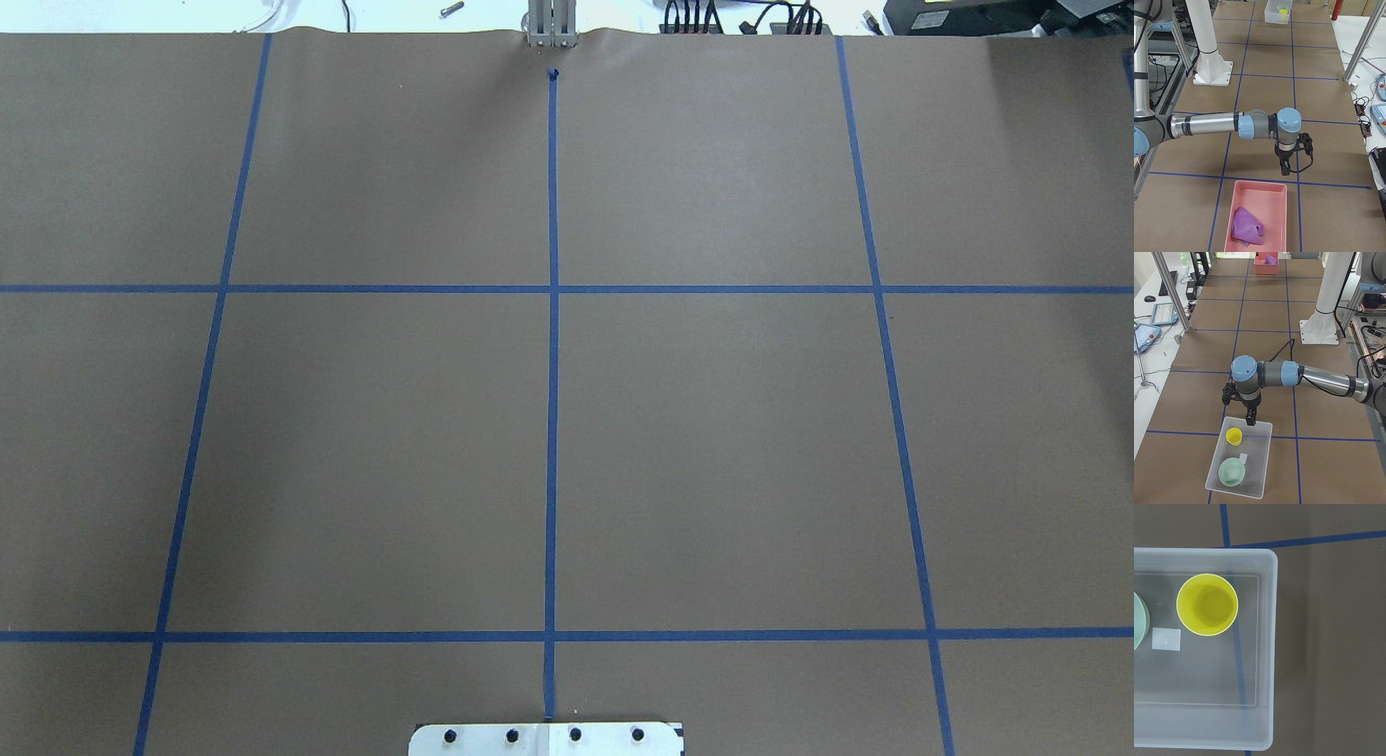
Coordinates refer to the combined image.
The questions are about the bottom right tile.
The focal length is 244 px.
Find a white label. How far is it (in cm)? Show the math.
Location: (1166, 638)
Opposite edges: (1151, 638), (1180, 640)
Span in pixels = sqrt((1180 - 1151)**2 + (640 - 638)**2) = 29 px
Real span ~ 4.6 cm
Depth = focal length * real span / span in pixels = 244 * 4.6 / 29 = 38.7 cm
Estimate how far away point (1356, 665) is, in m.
0.393
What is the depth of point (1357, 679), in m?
0.394
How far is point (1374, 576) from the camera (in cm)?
38.0
